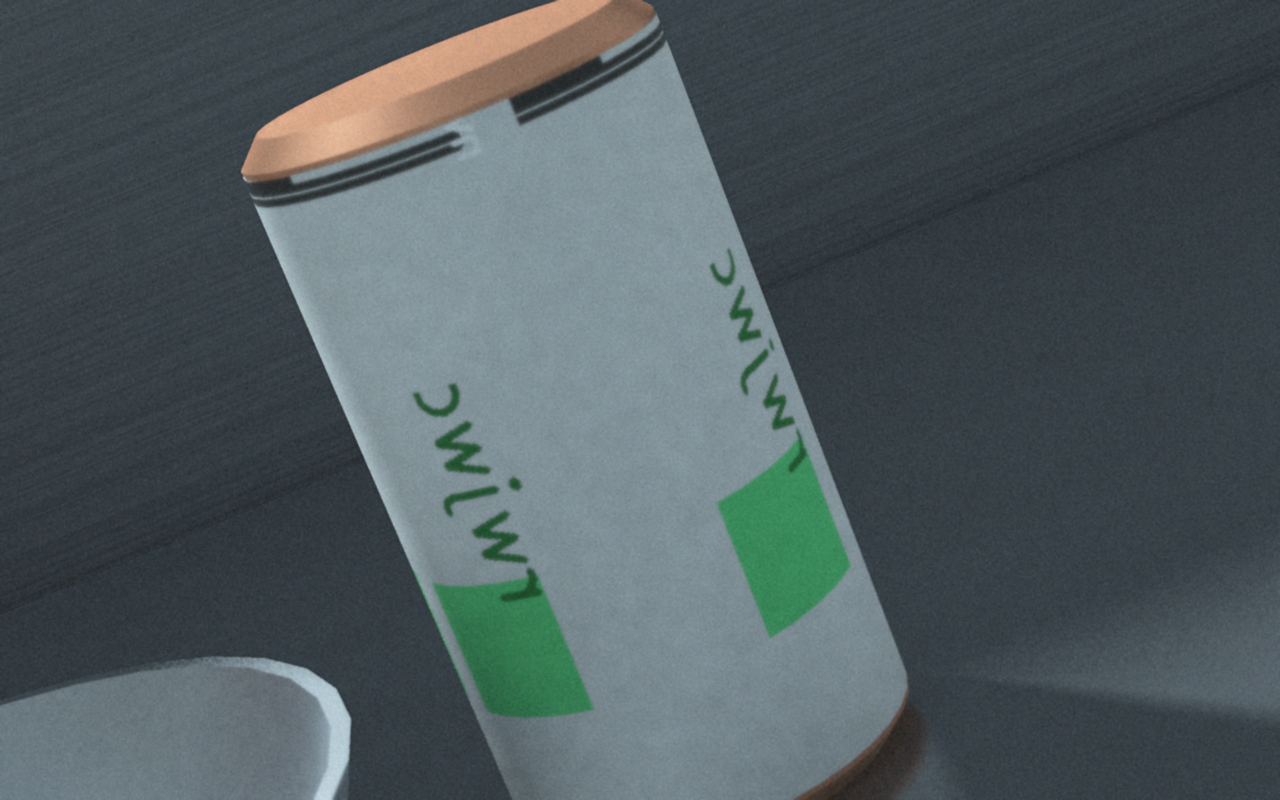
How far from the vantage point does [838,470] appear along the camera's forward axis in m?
0.509

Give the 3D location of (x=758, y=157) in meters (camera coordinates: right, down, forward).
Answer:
(0.034, -0.069, 0.688)

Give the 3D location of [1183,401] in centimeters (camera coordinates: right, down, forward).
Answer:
(10.6, 0.0, 47.0)

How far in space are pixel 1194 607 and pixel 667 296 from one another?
10.3 cm

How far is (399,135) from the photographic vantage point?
0.330 meters

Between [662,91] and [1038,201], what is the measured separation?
12.95 inches

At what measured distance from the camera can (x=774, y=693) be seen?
1.166ft

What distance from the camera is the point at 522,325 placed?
0.337 metres

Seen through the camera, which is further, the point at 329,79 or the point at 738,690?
the point at 329,79

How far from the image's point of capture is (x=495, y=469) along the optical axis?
1.128ft

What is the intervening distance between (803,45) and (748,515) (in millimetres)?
353

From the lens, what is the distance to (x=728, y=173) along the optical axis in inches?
27.06

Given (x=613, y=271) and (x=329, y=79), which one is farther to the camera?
(x=329, y=79)

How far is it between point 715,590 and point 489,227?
0.063m

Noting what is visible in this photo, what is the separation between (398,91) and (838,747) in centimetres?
11.7

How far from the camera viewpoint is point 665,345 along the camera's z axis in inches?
13.51

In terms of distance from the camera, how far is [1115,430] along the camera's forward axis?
469 mm

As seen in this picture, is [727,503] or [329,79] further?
[329,79]

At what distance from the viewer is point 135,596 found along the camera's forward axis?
2.049 ft

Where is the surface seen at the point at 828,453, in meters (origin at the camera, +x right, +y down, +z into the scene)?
(0.041, 0.012, 0.522)

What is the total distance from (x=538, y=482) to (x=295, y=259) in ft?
0.158
